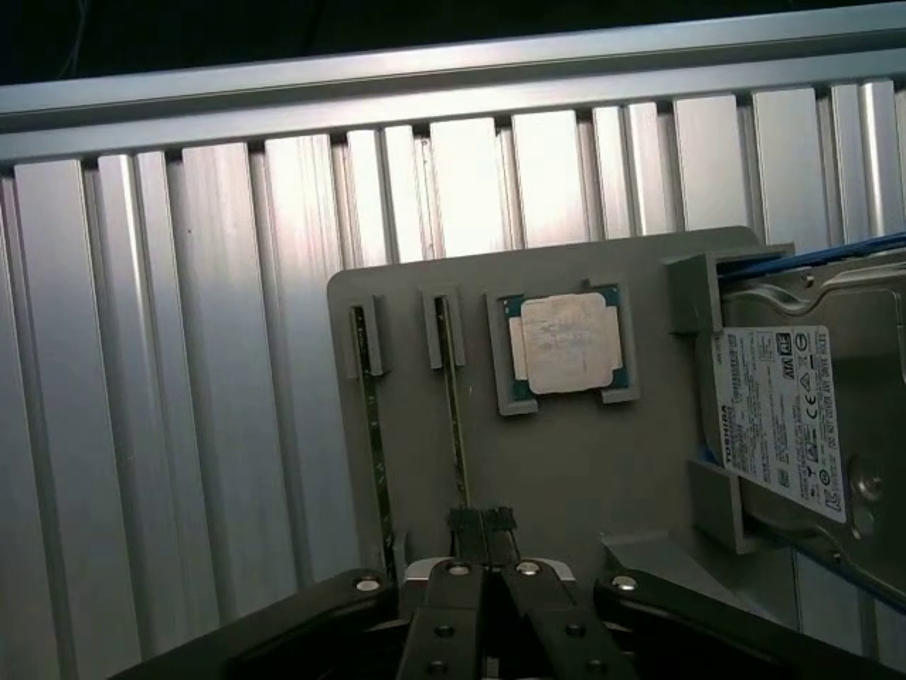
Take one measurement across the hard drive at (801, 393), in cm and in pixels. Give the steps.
Physical size ≈ 10.0 cm
Opposite edges: (801, 267), (801, 550)
Apparent size = 550 - 267 = 283 px
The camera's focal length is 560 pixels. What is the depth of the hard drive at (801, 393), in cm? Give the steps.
Depth = focal length × physical size / apparent size = 560 × 10.0 / 283 = 19.8 cm
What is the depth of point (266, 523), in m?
0.269
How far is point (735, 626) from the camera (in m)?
0.086
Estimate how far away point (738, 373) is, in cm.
22.1
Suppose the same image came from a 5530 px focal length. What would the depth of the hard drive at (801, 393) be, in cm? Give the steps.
Depth = focal length × physical size / apparent size = 5530 × 10.0 / 283 = 195.4 cm
